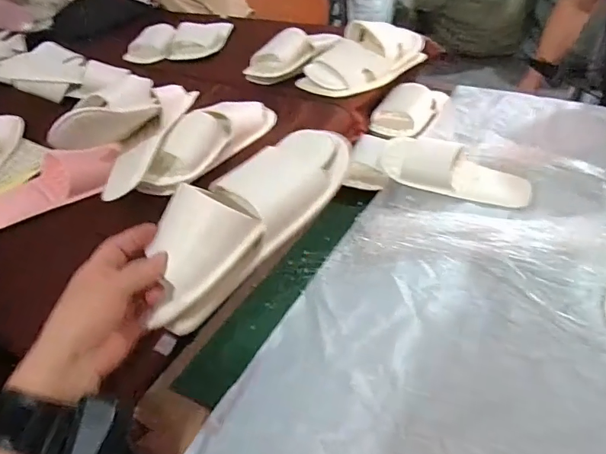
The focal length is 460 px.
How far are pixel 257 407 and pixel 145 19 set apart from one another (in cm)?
128.8

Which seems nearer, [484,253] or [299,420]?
[299,420]

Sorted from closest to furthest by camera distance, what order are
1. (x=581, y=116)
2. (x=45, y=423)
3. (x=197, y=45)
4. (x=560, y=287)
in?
(x=45, y=423)
(x=560, y=287)
(x=581, y=116)
(x=197, y=45)

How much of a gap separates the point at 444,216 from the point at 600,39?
92.5 centimetres

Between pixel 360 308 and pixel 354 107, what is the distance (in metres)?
0.39

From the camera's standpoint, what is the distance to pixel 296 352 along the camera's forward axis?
0.53 meters

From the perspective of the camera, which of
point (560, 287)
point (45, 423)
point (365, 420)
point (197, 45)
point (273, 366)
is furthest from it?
point (197, 45)

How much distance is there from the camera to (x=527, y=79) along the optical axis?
136.5 cm

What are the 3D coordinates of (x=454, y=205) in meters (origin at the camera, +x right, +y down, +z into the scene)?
(0.237, -0.034, 0.717)

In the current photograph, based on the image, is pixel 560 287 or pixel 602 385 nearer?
pixel 602 385

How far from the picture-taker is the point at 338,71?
31.57 inches

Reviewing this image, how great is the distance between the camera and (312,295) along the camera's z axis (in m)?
0.59

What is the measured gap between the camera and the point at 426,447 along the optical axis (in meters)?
0.44

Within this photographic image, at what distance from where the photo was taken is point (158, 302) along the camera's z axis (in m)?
0.39

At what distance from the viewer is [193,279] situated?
1.293ft

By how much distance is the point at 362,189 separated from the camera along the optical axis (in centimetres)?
72.7

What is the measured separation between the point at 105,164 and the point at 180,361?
0.31 m

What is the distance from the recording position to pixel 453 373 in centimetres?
49.5

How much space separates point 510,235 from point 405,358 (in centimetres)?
27.0

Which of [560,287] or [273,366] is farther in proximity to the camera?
[560,287]

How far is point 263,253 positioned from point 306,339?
164 mm

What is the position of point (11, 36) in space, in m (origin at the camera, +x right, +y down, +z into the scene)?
(-0.655, -0.430, 1.032)

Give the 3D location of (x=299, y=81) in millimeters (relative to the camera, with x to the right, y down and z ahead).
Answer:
(-7, -265, 831)
